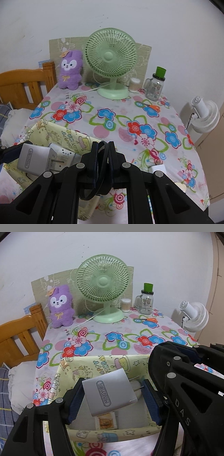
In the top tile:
Estimate, in the real 3D scene, the distance from the green desk fan at pixel [111, 57] to the point at [67, 177]. Tell me briefly.
Answer: About 38.0 centimetres apart.
How far is the point at [136, 115] from the point at [146, 144]? Tell me briefly.
Answer: About 14.5 centimetres, straight-line.
Let me know the depth of the point at [65, 48]. Tell me briefly.
Answer: Roughly 48.5 centimetres.
Measure the point at [152, 145] to the point at [23, 107], straight line. Tell me briefly.
Answer: Approximately 92.9 centimetres.
what depth is the point at [23, 107] at
Tell me briefly.
Answer: About 65.3 centimetres.
